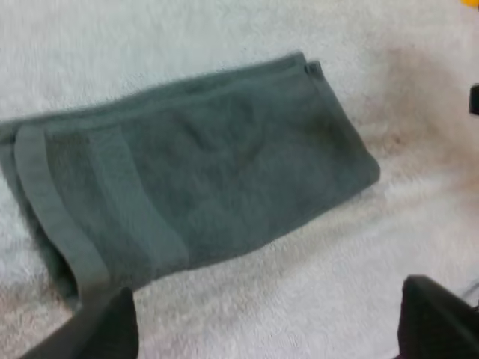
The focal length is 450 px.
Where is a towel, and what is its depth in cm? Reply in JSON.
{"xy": [195, 180], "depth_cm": 36.0}
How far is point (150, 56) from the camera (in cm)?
36.7
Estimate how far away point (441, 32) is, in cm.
59.2
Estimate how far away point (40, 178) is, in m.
0.304
